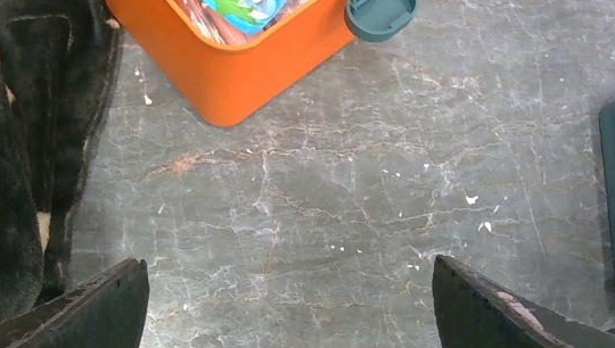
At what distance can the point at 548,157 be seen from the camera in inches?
17.00

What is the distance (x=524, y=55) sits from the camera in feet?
1.505

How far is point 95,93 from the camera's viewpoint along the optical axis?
35.5 centimetres

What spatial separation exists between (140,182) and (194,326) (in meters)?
0.111

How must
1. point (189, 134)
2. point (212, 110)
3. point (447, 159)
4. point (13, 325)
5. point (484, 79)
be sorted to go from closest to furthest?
point (13, 325) < point (212, 110) < point (189, 134) < point (447, 159) < point (484, 79)

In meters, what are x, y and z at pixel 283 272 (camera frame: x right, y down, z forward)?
(-0.018, 0.072, 0.356)

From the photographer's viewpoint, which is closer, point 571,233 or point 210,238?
point 210,238

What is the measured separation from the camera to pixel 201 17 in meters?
0.328

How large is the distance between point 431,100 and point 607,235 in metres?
0.190

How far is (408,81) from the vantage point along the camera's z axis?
426mm

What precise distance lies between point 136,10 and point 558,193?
1.187 feet

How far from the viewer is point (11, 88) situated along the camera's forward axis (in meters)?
0.335

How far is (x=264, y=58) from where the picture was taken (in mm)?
293

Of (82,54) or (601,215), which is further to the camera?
(601,215)

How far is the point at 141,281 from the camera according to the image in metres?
0.141

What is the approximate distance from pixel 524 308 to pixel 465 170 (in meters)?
0.324

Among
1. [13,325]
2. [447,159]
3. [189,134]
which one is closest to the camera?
[13,325]

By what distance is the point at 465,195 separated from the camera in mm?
404

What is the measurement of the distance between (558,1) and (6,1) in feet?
1.565

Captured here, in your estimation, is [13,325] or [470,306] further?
[470,306]

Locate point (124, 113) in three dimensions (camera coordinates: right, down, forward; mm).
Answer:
(-137, -45, 368)

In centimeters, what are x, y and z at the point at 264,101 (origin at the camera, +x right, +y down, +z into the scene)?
(-3.3, -5.4, 37.8)

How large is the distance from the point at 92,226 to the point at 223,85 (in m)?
0.139
